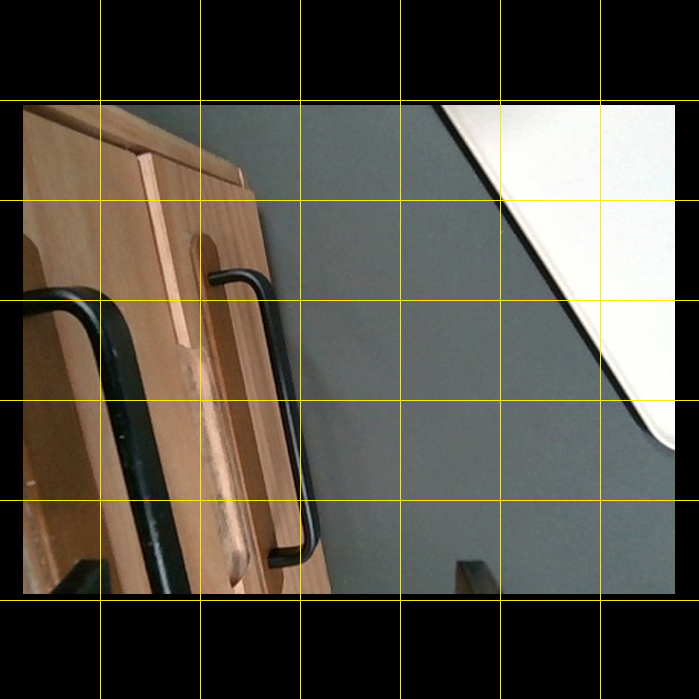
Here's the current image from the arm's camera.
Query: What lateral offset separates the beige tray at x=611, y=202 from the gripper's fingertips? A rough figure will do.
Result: Right by 8 inches.
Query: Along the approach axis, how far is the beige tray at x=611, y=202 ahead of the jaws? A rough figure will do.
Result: About 10 inches.
